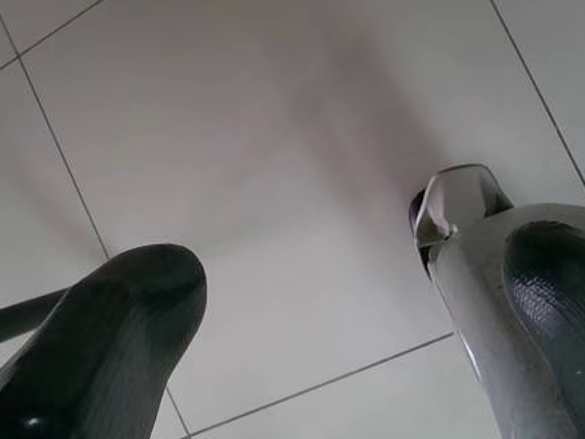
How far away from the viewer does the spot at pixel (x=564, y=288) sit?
8.1 cm
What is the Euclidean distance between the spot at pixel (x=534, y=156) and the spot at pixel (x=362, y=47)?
22.2 cm
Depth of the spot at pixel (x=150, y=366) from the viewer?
8.2 cm
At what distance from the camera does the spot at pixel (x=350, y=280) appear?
64.7 cm
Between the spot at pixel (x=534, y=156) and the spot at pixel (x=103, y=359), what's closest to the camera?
the spot at pixel (x=103, y=359)
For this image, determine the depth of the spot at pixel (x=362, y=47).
59.8 cm
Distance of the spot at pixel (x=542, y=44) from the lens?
55.7 cm
